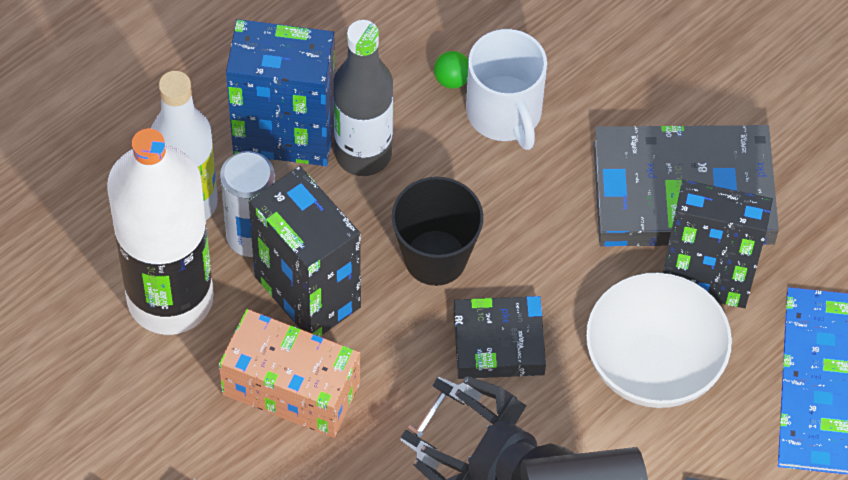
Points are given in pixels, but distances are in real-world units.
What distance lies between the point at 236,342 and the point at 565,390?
0.34 meters

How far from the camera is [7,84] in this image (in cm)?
289.2

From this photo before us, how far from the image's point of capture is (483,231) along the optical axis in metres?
2.82

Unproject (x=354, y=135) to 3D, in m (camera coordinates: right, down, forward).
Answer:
(-0.070, -0.106, 2.776)

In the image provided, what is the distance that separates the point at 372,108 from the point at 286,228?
17.4 centimetres

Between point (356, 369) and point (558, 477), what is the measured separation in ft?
1.25

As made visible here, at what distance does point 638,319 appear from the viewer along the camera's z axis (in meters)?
2.77

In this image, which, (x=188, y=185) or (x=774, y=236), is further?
(x=774, y=236)

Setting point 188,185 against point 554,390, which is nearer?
point 188,185

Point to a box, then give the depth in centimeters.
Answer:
(281, 91), 272.9 centimeters

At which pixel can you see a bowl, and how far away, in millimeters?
(658, 340), 2761 millimeters

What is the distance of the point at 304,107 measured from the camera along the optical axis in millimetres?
2751

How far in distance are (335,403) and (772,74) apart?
2.057 ft

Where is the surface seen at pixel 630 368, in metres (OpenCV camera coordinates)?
(0.207, 0.129, 2.746)

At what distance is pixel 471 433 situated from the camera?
2714 millimetres

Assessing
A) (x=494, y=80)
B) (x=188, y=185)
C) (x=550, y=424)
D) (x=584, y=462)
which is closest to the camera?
(x=584, y=462)

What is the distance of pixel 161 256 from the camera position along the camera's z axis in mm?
2609

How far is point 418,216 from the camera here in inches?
109.72

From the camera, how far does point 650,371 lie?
274.5cm
